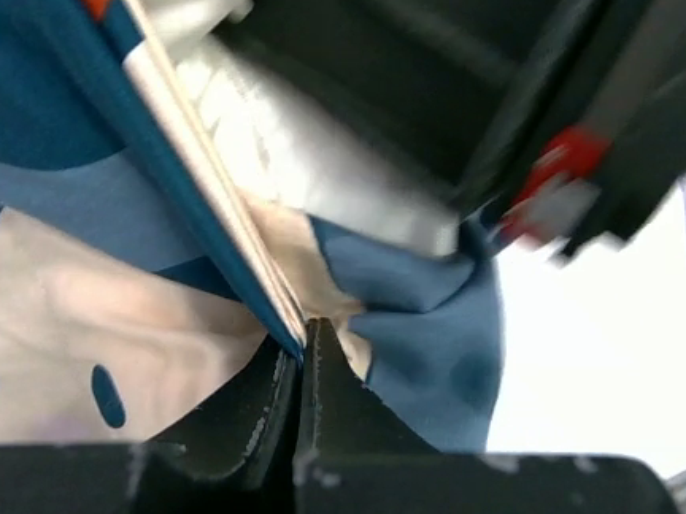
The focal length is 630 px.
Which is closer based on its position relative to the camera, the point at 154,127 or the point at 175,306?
the point at 154,127

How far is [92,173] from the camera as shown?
12.4 centimetres

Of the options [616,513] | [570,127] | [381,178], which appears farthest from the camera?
[381,178]

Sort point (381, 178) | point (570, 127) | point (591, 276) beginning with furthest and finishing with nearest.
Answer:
point (591, 276) > point (381, 178) > point (570, 127)

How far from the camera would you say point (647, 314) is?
21.48 inches

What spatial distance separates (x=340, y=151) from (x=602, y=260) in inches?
16.68

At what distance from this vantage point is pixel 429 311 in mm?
143

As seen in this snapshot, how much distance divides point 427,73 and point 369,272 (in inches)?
1.71

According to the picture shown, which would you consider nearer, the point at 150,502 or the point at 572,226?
the point at 150,502

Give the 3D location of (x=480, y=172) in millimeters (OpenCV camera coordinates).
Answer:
(23, -14, 106)

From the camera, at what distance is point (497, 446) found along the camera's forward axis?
1.304ft

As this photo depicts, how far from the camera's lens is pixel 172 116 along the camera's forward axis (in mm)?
108

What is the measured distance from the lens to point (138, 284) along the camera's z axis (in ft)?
0.47

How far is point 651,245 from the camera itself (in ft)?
1.85

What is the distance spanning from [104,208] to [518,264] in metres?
0.34

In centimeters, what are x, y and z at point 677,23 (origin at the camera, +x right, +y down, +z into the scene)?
(4.5, -3.2, 8.5)

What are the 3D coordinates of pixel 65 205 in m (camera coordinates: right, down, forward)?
(-0.058, -0.011, 0.128)

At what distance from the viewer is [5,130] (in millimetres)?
119

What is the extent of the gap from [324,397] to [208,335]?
56 mm

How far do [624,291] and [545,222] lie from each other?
1.535 feet

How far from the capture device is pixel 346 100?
0.13 m
